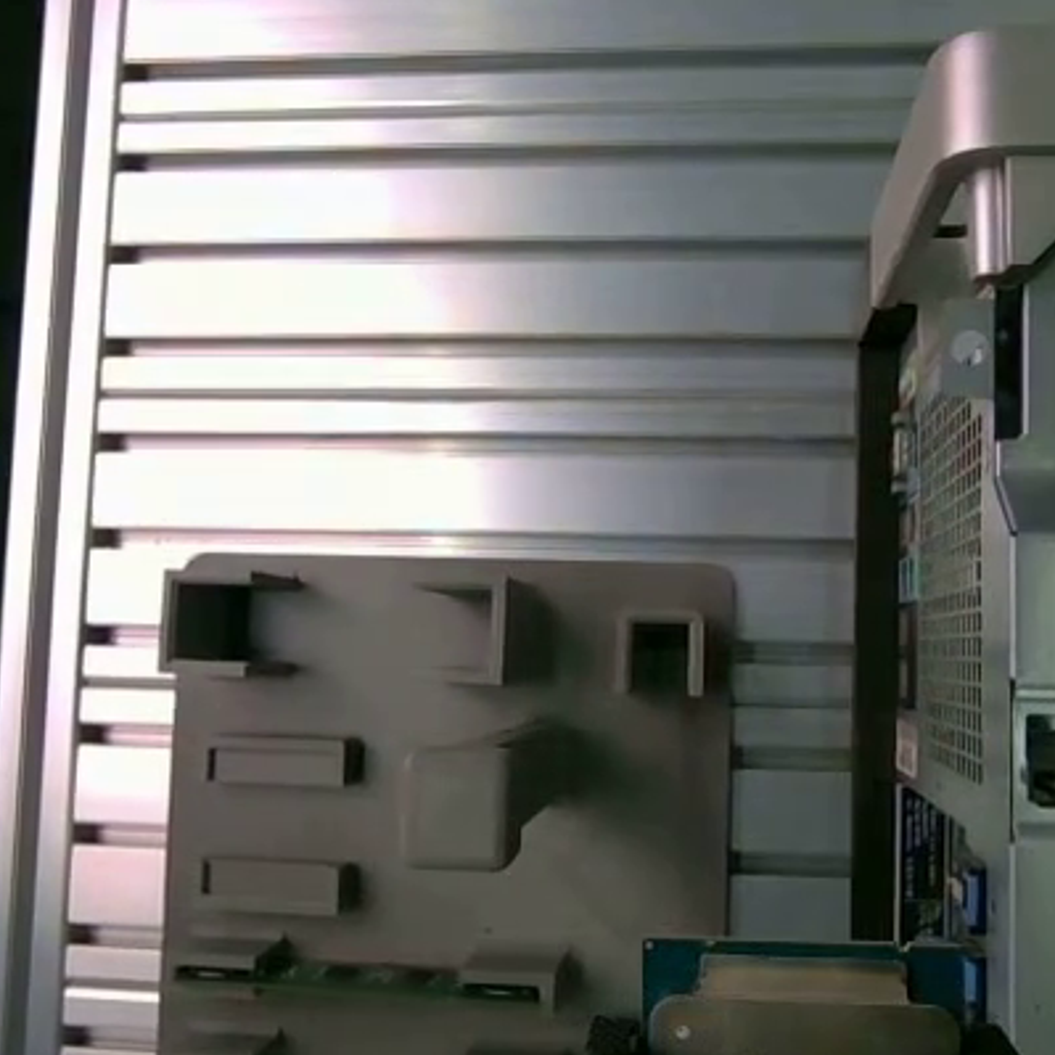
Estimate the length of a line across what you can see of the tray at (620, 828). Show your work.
Actual size ≈ 21.4 cm
Edge pixels: (168, 830), (729, 842)
Apparent size = √((729 − 168)² + (842 − 830)²) = 561 px
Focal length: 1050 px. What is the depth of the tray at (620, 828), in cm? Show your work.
Depth = focal length × actual size / apparent size = 1050 × 21.4 / 561 = 40.1 cm
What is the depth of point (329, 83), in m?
0.428
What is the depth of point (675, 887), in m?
0.388
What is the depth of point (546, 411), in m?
0.410
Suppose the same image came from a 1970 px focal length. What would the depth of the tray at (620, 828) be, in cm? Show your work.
Depth = focal length × actual size / apparent size = 1970 × 21.4 / 561 = 75.1 cm
